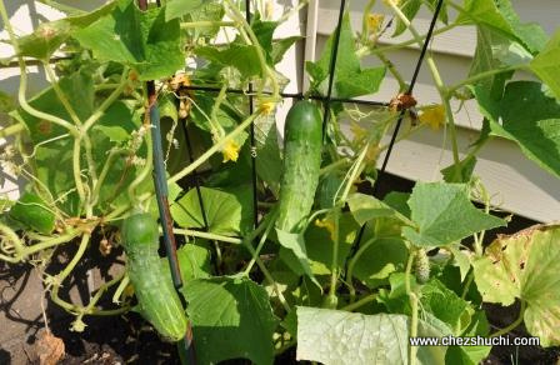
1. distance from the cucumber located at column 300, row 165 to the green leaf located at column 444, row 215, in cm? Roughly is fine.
That's roughly 18 centimeters.
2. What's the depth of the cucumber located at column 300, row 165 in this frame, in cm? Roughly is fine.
Somewhere near 97 centimeters.
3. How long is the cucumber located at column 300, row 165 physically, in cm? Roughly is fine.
Best guess, 16 centimeters.
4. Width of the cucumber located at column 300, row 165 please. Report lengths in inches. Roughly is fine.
I'd say 2 inches.
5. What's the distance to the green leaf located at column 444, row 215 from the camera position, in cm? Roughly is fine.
Somewhere near 92 centimeters.
